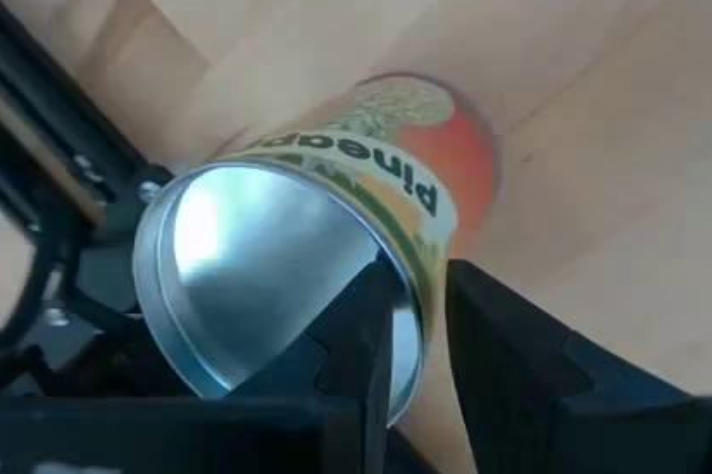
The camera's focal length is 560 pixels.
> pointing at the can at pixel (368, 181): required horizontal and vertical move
left: 0.009 meters, up: 0.021 meters
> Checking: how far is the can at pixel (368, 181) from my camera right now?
0.105 meters
